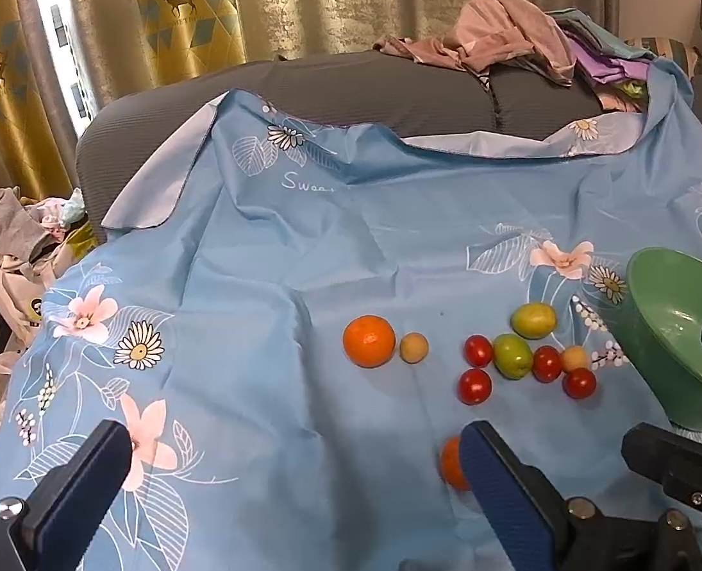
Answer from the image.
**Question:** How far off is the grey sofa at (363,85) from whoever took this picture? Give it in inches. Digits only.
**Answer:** 23.9

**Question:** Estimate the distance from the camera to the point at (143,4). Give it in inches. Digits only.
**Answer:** 28.4

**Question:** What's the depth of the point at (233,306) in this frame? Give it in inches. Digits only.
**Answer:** 15.2

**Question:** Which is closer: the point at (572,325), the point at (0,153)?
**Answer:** point at (572,325)

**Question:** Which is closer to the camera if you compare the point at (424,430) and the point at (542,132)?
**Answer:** point at (424,430)

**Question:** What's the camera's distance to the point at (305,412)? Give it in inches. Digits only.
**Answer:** 10.8

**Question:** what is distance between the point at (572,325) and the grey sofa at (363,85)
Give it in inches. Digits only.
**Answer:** 19.6

